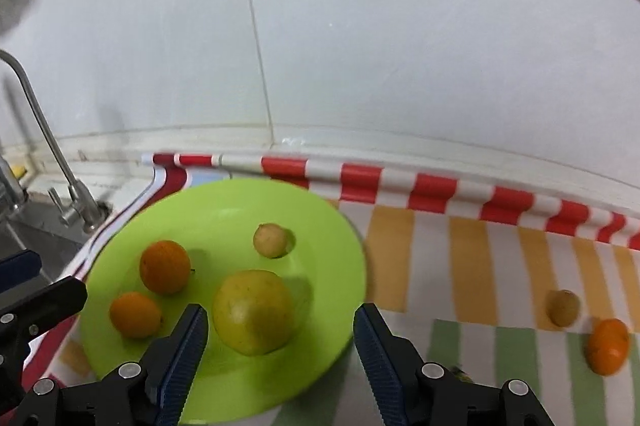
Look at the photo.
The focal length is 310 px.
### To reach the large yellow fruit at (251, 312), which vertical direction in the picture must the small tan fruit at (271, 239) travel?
down

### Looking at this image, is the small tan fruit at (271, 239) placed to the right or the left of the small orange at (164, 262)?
right

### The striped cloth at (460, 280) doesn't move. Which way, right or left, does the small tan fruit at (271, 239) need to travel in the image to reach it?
right

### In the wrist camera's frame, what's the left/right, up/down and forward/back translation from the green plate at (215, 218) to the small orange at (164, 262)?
left: 2.3 cm, down: 3.2 cm, back: 7.0 cm

